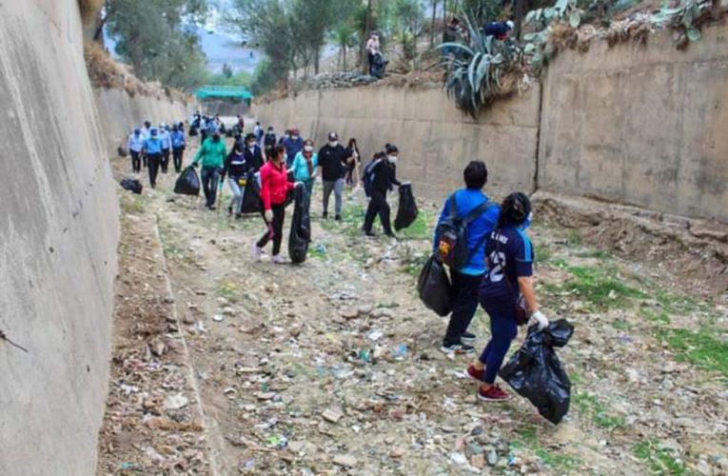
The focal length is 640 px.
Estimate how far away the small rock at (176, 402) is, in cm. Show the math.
Edge pixels: (163, 405), (188, 398)
Actual span ≈ 15.9 cm
Apparent span = √((188 − 163)² + (405 − 398)²) = 26 px
Distance = focal length × actual span ÷ apparent span = 640 × 15.9 ÷ 26 = 391.4 cm
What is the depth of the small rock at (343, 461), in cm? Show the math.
Edge pixels: (332, 458), (357, 462)
Actual span ≈ 15.6 cm
Apparent span = √((357 − 332)² + (462 − 458)²) = 25 px
Distance = focal length × actual span ÷ apparent span = 640 × 15.6 ÷ 25 = 399.4 cm
